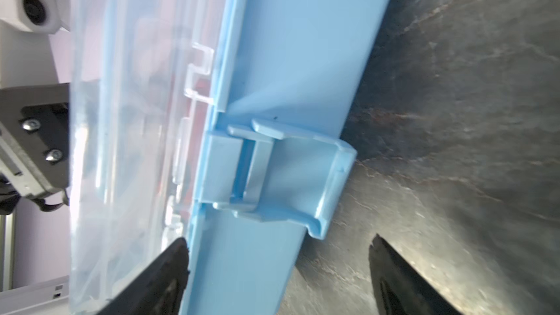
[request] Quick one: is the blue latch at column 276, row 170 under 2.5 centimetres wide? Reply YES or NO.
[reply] NO.
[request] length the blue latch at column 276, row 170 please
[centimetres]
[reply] About 6.4 centimetres.
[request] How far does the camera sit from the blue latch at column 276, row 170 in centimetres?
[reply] About 10.0 centimetres.
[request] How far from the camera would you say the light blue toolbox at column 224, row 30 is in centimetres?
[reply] About 8.3 centimetres.
